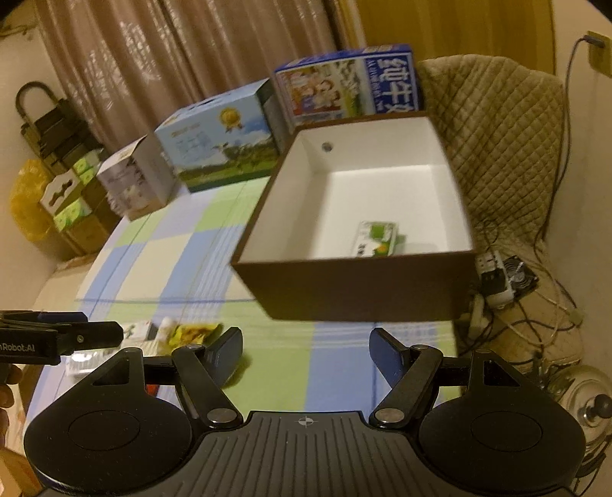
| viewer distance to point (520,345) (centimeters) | 50.7 |
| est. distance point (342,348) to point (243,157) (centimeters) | 47.5 |
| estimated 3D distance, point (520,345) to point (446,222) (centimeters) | 40.2 |
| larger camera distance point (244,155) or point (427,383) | point (244,155) |
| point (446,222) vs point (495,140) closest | point (446,222) |
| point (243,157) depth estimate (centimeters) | 60.1 |
